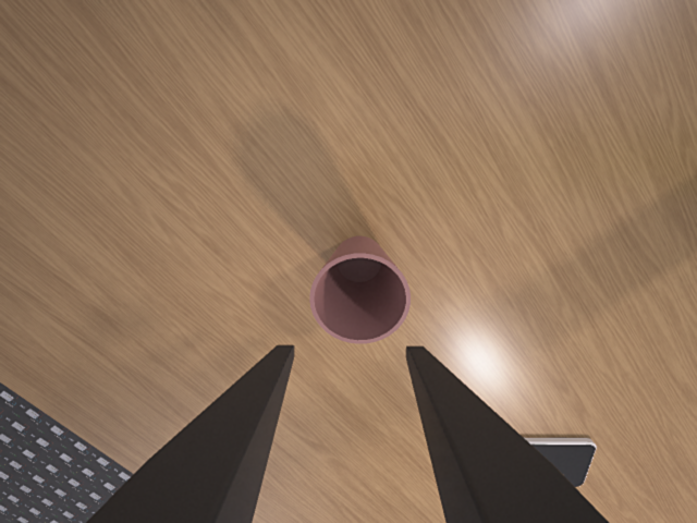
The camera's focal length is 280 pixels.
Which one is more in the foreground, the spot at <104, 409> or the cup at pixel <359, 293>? The cup at pixel <359, 293>.
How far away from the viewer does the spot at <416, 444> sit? 34.2 centimetres.
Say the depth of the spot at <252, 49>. 21.3 centimetres.
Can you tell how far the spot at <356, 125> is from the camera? 22.8 centimetres.
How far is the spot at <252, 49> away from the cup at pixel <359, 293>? 20.8 centimetres.
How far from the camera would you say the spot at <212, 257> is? 27.0 centimetres.
